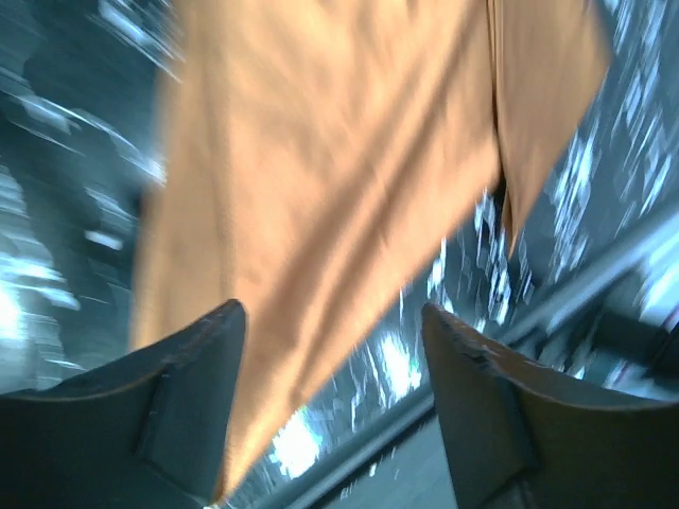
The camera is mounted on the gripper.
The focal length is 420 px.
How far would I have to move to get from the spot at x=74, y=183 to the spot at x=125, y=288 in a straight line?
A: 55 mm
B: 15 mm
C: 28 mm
A
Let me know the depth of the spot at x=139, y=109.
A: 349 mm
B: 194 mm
B
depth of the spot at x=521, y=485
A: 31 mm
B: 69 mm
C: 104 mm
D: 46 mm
B
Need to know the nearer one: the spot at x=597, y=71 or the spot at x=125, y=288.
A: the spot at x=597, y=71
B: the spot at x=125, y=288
B
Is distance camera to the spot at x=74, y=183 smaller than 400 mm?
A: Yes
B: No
A
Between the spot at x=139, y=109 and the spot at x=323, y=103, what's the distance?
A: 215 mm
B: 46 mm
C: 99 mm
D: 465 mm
C
